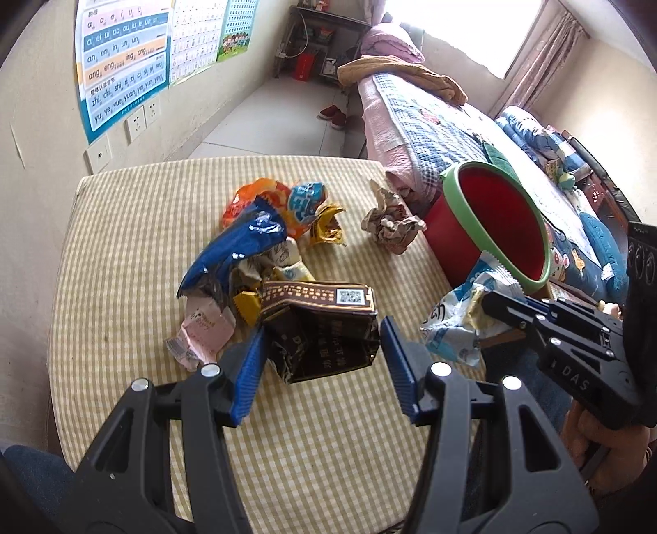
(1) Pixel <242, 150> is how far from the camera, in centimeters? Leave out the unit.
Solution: 109.1
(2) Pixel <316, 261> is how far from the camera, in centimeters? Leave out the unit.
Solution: 30.6
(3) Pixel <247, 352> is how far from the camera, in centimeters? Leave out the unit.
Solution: 8.7
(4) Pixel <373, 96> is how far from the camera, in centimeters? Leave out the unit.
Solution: 84.2
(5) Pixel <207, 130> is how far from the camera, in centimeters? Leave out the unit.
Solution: 106.9
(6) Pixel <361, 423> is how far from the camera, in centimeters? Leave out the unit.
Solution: 21.1
